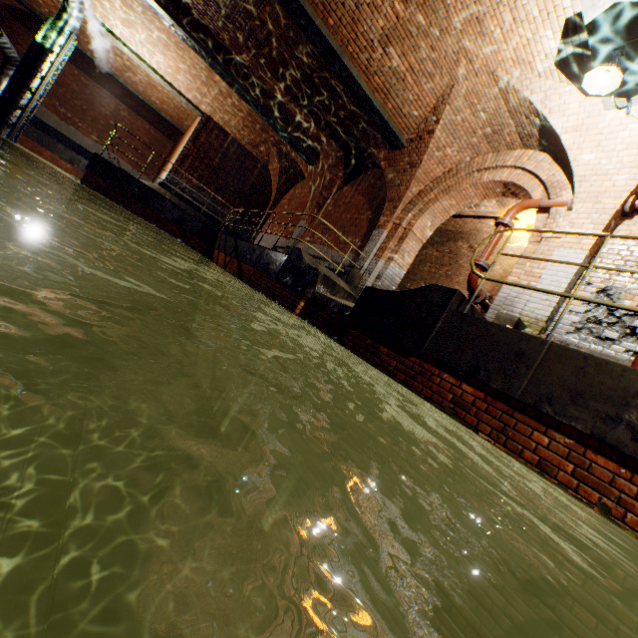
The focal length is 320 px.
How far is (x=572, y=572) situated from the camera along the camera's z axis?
8.23 feet

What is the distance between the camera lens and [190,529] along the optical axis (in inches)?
191

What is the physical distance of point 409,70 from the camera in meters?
6.98

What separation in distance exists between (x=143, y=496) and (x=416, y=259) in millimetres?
13400

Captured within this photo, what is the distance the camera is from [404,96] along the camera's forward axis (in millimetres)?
7586

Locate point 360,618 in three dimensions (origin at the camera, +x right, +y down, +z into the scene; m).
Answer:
(0.45, 3.24, 3.45)

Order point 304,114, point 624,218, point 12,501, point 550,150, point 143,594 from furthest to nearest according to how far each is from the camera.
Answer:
point 304,114 > point 550,150 > point 624,218 > point 12,501 > point 143,594

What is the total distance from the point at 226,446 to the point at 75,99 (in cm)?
2431

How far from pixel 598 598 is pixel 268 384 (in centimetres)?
559

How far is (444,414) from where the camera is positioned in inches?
134

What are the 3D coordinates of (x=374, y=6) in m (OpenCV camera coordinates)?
(1.06, -6.00, 6.13)

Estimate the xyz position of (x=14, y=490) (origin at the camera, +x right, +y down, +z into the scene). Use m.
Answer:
(-4.25, 2.40, 4.45)

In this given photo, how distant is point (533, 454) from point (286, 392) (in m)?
4.30

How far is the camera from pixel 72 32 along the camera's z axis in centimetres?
1162

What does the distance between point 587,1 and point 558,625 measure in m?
6.87

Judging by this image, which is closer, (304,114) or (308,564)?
(308,564)

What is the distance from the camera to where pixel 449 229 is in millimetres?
12273

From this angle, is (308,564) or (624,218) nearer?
(308,564)

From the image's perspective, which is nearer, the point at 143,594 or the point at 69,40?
the point at 143,594

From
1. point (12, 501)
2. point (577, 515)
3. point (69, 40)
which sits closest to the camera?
point (577, 515)

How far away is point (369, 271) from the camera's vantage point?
9234 millimetres

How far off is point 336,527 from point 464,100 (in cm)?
857

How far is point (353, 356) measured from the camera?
17.1 ft
